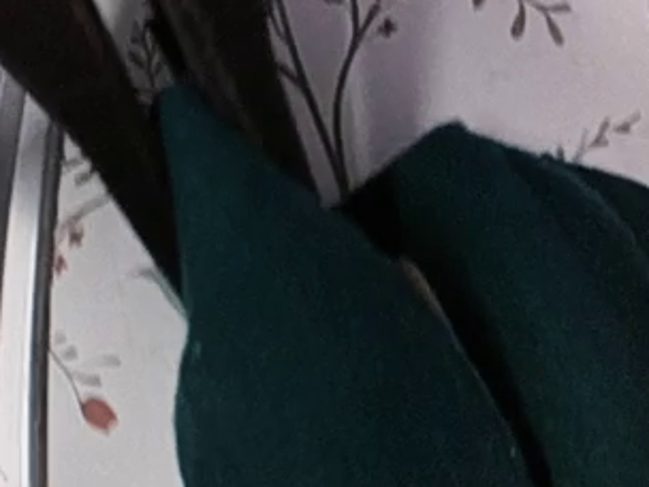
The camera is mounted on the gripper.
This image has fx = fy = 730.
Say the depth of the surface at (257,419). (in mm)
approx. 86 millimeters
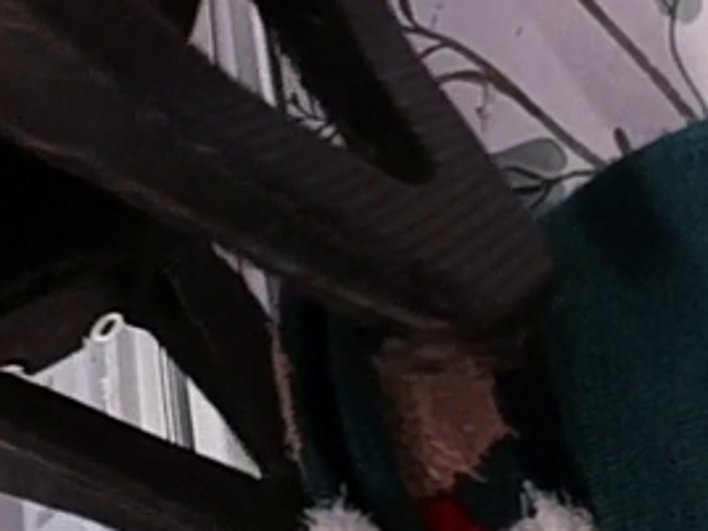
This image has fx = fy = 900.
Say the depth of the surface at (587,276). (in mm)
approx. 101 millimeters
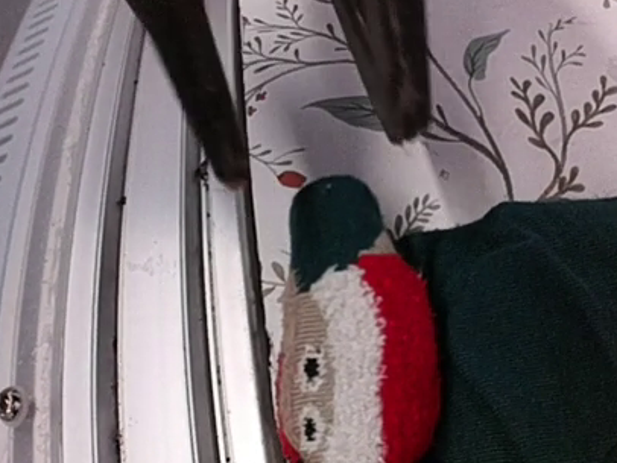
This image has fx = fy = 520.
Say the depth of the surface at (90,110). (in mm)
approx. 188 millimeters
